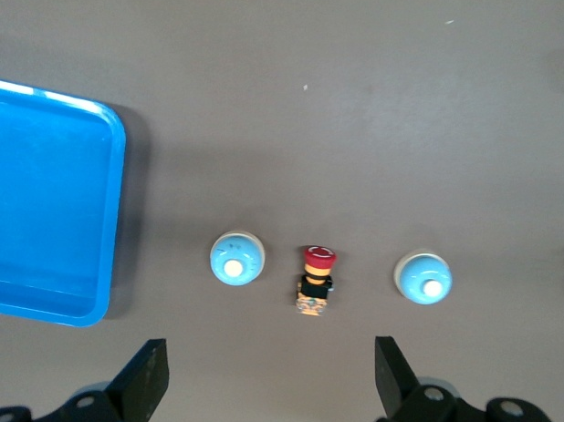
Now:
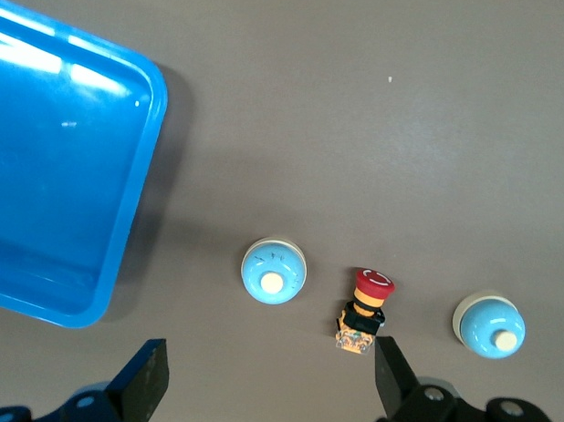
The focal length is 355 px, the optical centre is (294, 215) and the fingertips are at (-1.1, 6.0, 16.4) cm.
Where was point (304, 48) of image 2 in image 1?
[231, 73]
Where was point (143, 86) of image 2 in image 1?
[105, 125]
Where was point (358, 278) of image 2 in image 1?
[305, 255]
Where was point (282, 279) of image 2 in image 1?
[241, 264]
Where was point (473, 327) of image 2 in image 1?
[409, 281]
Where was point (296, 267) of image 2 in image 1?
[252, 253]
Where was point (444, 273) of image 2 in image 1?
[380, 240]
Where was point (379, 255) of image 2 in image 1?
[323, 233]
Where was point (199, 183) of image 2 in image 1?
[165, 195]
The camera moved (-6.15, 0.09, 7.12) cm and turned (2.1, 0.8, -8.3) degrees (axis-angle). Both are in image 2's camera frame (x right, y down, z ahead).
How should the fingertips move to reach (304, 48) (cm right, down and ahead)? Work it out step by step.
In image 1: (231, 73)
Lens distortion: small
Without the rotation = (231, 73) rotated by (-2.1, -0.8, 8.3) degrees = (247, 80)
Shift in x = 247 − 304 = -57 px
Pixels from centre = 247 − 294 = -47 px
Depth = (focal length × move right − pixels from centre × move ahead) / shift = (355 × (-6.15) − (-47) × 7.12) / (-57) = (-2183.25 − (-334.64)) / (-57) = -1848.61 / (-57) = 32.4 cm
Right of the camera ≈ 0.9 cm
Down from the camera ≈ -15.4 cm
Offset = (right, down, depth) − fingertips = (0.9, -15.4, 32.4) − (-1.1, 6.0, 16.4) = (2.0, -21.4, 16.0) cm
Between the fingers? no
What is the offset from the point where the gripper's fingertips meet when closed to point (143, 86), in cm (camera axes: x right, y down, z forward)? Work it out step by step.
In image 1: (105, 125)
Lens distortion: small
Without the rotation = (105, 125) rotated by (-2.1, -0.8, 8.3) degrees = (115, 112)
Shift in x = 115 − 143 = -28 px
Pixels from centre = 115 − 294 = -179 px
Depth = (focal length × move right − pixels from centre × move ahead) / shift = (355 × (-6.15) − (-179) × 7.12) / (-28) = (-2183.25 − (-1274.48)) / (-28) = -908.77 / (-28) = 32.5 cm
Right of the camera ≈ -13.9 cm
Down from the camera ≈ -12.0 cm
Offset = (right, down, depth) − fingertips = (-13.9, -12.0, 32.5) − (-1.1, 6.0, 16.4) = (-12.8, -18.0, 16.1) cm
Between the fingers? no
